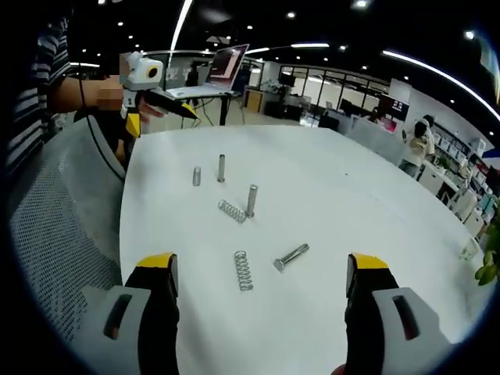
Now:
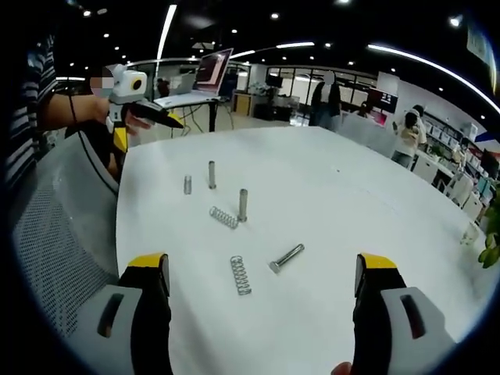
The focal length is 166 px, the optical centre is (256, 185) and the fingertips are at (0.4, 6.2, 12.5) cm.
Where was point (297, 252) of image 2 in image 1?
[302, 252]
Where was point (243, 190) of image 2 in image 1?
[253, 186]
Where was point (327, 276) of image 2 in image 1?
[329, 278]
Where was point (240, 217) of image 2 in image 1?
[247, 213]
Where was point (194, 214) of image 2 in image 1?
[201, 206]
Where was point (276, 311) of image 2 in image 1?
[276, 309]
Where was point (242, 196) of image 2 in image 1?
[251, 192]
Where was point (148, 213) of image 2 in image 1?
[154, 202]
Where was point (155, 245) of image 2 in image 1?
[159, 236]
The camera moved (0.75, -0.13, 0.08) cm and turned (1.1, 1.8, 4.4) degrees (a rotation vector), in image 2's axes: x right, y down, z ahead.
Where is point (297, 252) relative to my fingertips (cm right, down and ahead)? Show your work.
In image 1: (302, 252)
Lens distortion: small
Without the rotation = (302, 252) rotated by (-1.1, -1.8, -4.4) degrees = (302, 252)
Parallax in x = 302 − 297 = 5 px, too small to triangulate
Depth ≈ 22.2 cm
Right of the camera ≈ 5.9 cm
Down from the camera ≈ 9.8 cm
Offset = (right, down, depth) − fingertips = (5.9, 9.8, 22.2) − (0.4, 6.2, 12.5) = (5.5, 3.6, 9.7) cm
Would closing now pinch that exact spot? no
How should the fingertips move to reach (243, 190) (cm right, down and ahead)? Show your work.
In image 1: (253, 186)
Lens distortion: small
Without the rotation = (253, 186) rotated by (-1.1, -1.8, -4.4) degrees = (248, 190)
Parallax in x = 248 − 243 = 5 px, too small to triangulate
Depth ≈ 24.7 cm
Right of the camera = (x − centre x) × depth / focal length = (243 − 256) × 24.7 / 166 = -1.9 cm
Down from the camera = (y − centre y) × depth / focal length = (190 − 185) × 24.7 / 166 = 0.7 cm
Offset = (right, down, depth) − fingertips = (-1.9, 0.7, 24.7) − (0.4, 6.2, 12.5) = (-2.3, -5.5, 12.2) cm
Would closing now pinch that exact spot? no
